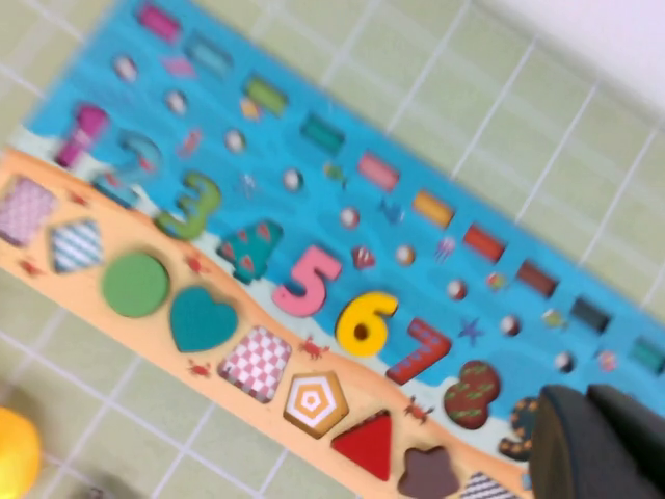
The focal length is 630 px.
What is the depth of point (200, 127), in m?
0.37
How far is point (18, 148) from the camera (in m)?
0.35
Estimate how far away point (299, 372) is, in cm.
36.1
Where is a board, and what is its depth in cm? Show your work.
Position in the image: (301, 241)
Edge pixels: (243, 418), (419, 159)
Size in pixels = √((419 − 243)² + (418 − 159)²) = 313 px
Actual size ≈ 18.9 cm
Depth = focal length × actual size / size in pixels = 630 × 18.9 / 313 = 38.0 cm
